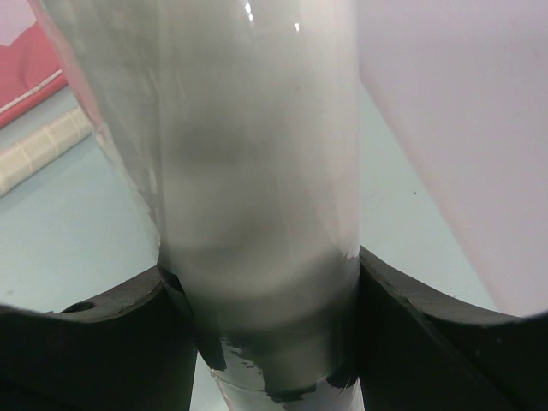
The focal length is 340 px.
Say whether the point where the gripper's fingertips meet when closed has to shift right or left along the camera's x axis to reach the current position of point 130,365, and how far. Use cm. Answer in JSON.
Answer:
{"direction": "left", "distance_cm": 3.0}

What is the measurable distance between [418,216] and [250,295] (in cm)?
53.5

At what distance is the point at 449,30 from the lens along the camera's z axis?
0.496 meters

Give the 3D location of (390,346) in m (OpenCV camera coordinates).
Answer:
(0.030, 0.036, 0.087)

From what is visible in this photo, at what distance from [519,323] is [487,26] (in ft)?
1.855

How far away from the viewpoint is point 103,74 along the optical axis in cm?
6.5

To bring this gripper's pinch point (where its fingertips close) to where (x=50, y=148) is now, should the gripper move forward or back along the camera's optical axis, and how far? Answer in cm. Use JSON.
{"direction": "forward", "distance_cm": 12.8}

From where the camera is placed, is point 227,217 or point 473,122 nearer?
point 227,217

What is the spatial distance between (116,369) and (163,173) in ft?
0.130

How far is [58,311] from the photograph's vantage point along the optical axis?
0.260 meters

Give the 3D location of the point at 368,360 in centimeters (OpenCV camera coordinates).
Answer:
(2.9, 4.9, 10.6)

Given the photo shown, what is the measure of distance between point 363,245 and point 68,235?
0.352m

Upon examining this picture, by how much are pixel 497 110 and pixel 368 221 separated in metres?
0.254

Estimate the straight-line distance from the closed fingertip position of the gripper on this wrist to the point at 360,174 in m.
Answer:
0.392

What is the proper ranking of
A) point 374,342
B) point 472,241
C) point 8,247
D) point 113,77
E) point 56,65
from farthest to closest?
point 472,241 → point 56,65 → point 8,247 → point 374,342 → point 113,77

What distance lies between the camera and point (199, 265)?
81 mm

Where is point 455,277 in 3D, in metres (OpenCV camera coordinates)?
(0.299, 0.118, 0.558)

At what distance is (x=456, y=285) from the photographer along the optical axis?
21.66 inches

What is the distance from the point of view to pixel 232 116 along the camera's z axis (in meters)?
0.066

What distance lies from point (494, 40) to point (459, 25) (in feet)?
0.179

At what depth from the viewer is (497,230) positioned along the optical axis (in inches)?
21.78

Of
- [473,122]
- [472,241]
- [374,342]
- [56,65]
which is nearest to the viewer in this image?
[374,342]

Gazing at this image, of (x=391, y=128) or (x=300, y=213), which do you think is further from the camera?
(x=391, y=128)

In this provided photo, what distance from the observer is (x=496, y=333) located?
0.150 ft

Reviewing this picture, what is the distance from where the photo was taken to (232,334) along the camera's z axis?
9.0cm

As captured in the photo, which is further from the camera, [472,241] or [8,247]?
[472,241]

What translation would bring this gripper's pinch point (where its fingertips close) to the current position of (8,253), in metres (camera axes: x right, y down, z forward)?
(-0.207, 0.019, 0.106)
